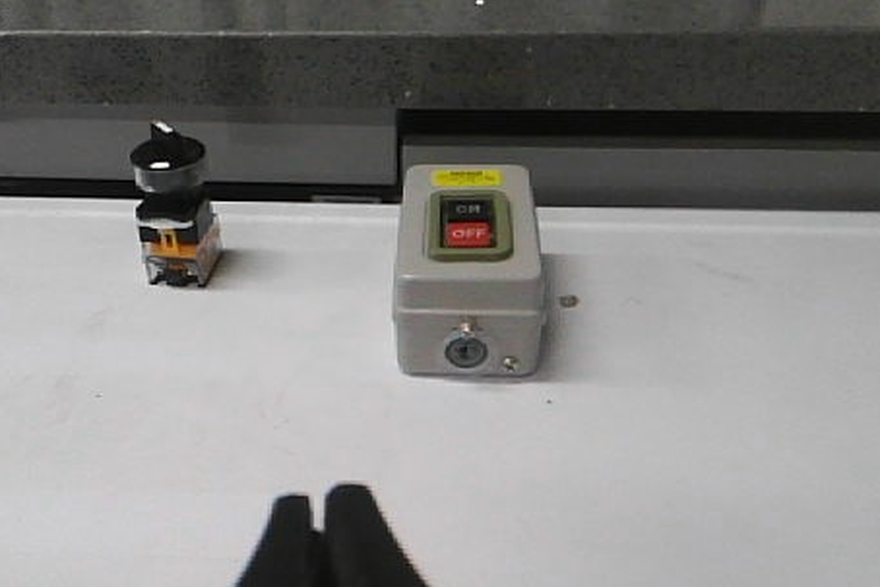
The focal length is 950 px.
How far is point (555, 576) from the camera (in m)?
0.305
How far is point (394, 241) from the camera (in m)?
0.488
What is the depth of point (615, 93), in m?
0.457
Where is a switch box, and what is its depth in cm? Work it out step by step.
Pixel: (468, 276)
Edge pixels: (396, 271), (541, 271)
Apparent size = 541 − 396 = 145 px
True size ≈ 5.5 cm
Depth = focal length × true size / apparent size = 950 × 5.5 / 145 = 36.0 cm
